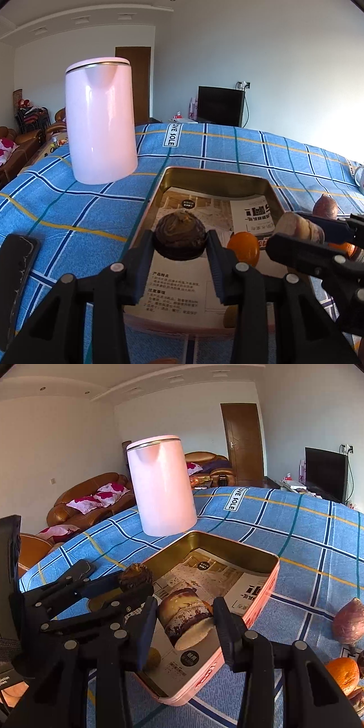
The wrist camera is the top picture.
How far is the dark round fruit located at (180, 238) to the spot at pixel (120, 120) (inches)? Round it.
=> 9
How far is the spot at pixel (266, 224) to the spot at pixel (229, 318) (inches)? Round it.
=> 5
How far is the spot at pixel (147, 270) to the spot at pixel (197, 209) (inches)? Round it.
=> 6
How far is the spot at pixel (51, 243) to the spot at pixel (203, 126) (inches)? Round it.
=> 16
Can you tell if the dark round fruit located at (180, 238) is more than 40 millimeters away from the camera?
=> Yes.
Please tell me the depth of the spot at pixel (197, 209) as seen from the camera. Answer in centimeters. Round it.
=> 23
